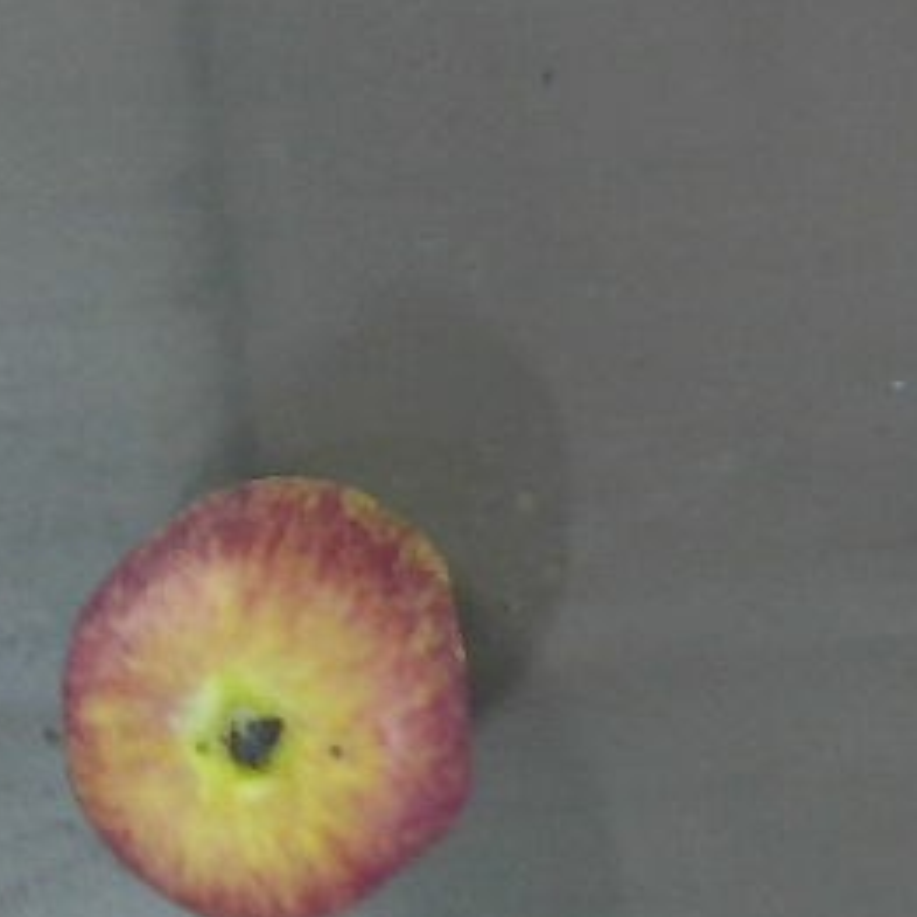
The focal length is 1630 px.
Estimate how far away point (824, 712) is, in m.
0.306
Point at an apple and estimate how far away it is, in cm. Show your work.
Location: (271, 663)
Edges: (67, 715), (468, 690)
Size in pixels = sqrt((468 - 67)^2 + (715 - 690)^2) = 402 px
Real size ≈ 6.1 cm
Distance from the camera = focal length * real size / size in pixels = 1630 * 6.1 / 402 = 24.7 cm
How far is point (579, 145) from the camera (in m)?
0.294
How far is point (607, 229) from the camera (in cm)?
29.5
